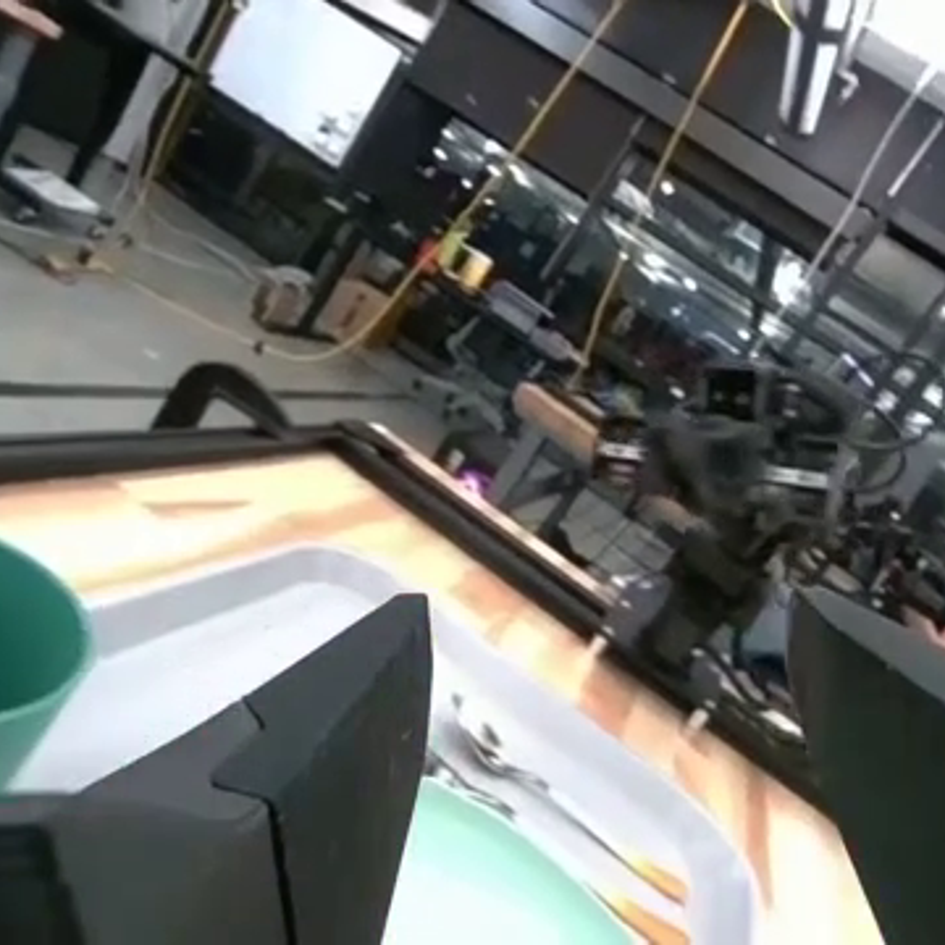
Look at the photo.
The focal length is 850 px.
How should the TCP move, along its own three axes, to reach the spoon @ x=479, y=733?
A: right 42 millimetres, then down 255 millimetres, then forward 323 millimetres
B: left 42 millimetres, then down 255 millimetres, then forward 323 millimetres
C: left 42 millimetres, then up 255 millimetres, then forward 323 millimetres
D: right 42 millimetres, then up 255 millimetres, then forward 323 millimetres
B
